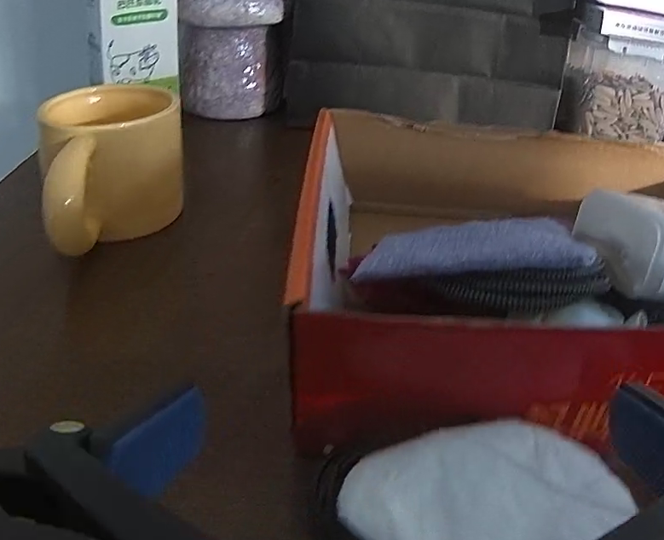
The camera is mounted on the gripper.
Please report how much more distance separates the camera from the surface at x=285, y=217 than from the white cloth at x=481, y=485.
by 22.9 centimetres
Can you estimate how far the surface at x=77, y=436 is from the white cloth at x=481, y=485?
Roughly 14.3 centimetres.
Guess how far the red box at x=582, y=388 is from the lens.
It's about 22.0 centimetres away.
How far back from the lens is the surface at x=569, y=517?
I'd say 19.1 centimetres.
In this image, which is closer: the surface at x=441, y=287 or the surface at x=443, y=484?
Should be the surface at x=443, y=484.
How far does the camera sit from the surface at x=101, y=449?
About 9.9 centimetres from the camera.
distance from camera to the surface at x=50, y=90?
It's 70.6 centimetres away.
